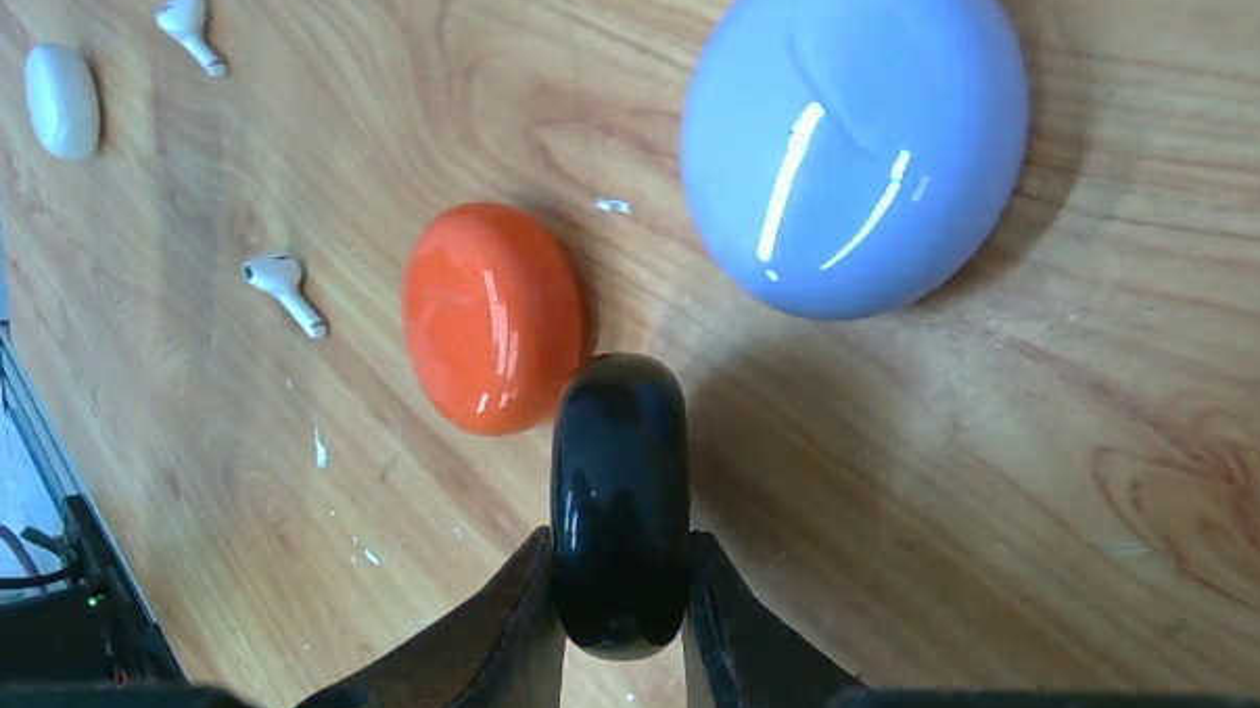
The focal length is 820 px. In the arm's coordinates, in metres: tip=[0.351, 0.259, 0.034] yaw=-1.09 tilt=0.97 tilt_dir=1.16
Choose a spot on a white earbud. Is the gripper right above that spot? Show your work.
White earbud: at (182, 17)
Spot straight below the gripper: (685, 534)
Offset right in the picture ≈ -0.211 m
Offset up in the picture ≈ 0.139 m
Picture right, in the arm's axes = (cos(yaw), sin(yaw)) = (cos(-1.09), sin(-1.09)) = (0.462, -0.887)
Picture up, in the arm's axes = (-sin(yaw), cos(yaw)) = (0.887, 0.462)
Move = offset right × picture right + offset up × picture up = -0.211 × (0.462, -0.887) + 0.139 × (0.887, 0.462) = (0.026, 0.251) m
Goal = tip + move = (0.351, 0.259) + (0.026, 0.251) = (0.377, 0.510) m
Length of the move = √(0.026² + 0.251²) = 0.252 m
Lined up (within 0.02 m)? 0.252 ≥ 0.02, so no
